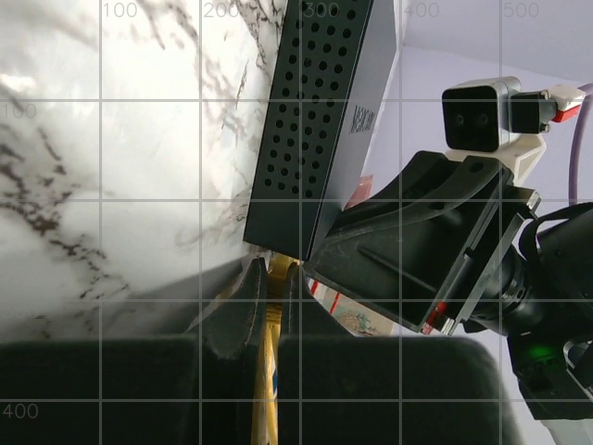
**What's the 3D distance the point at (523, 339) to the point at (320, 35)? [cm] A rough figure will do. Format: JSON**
{"result_cm": 26}

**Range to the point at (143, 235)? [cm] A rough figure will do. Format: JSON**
{"result_cm": 7}

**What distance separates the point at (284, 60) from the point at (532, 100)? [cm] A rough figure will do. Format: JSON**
{"result_cm": 17}

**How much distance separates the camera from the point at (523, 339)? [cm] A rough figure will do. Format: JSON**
{"result_cm": 26}

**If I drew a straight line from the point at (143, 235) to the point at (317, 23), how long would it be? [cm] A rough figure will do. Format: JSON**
{"result_cm": 8}

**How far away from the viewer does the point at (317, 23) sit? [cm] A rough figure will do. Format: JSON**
{"result_cm": 11}

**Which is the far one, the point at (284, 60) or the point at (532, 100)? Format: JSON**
{"result": "point at (532, 100)"}

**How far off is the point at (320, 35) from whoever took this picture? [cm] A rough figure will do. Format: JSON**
{"result_cm": 11}

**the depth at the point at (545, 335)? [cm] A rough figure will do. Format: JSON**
{"result_cm": 26}

